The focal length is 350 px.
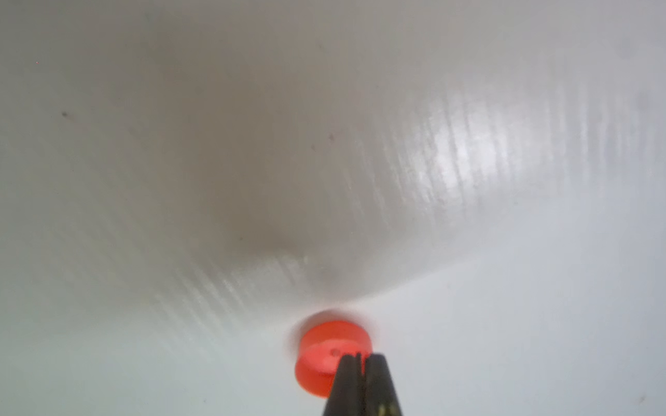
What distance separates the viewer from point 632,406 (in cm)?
14.4

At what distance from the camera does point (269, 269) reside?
10.8cm

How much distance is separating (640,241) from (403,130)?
8.5 cm

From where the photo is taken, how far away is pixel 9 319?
11.6cm

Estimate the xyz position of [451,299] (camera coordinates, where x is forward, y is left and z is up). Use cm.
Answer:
(11.3, -3.9, -2.8)

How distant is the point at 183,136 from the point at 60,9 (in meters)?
0.033

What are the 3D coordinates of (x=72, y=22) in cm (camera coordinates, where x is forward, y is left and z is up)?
(7.6, 5.5, 3.7)

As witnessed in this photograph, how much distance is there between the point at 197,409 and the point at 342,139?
112 mm

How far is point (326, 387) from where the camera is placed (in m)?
0.122

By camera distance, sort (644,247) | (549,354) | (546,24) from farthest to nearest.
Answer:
1. (549,354)
2. (644,247)
3. (546,24)

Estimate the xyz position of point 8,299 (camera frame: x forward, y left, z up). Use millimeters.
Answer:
(112, 94, -24)

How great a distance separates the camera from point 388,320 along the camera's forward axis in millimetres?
118

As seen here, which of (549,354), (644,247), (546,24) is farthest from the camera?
(549,354)

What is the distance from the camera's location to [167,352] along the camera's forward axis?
12.4 centimetres

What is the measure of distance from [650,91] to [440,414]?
0.128 m

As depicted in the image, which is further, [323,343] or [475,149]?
[323,343]

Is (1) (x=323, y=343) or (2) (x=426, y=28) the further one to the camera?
(1) (x=323, y=343)

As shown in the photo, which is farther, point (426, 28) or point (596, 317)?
point (596, 317)

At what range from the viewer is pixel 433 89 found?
80 millimetres

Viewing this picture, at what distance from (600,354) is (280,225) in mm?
128

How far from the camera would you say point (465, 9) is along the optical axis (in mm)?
71

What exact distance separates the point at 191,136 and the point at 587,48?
0.097 metres

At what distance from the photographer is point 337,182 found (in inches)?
3.67
